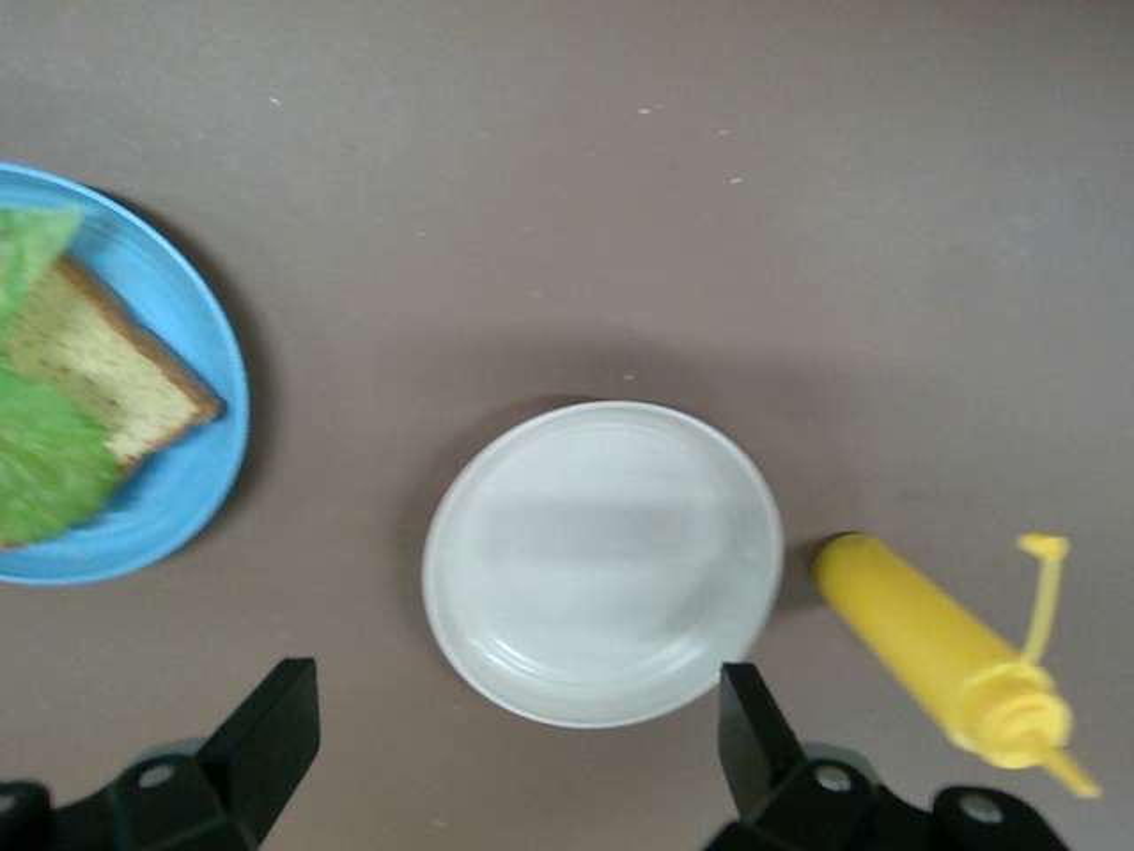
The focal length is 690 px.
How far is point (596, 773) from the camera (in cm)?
44.6
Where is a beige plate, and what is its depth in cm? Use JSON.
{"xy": [601, 561], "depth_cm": 39.8}
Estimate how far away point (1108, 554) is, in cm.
45.0
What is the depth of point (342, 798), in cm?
42.6
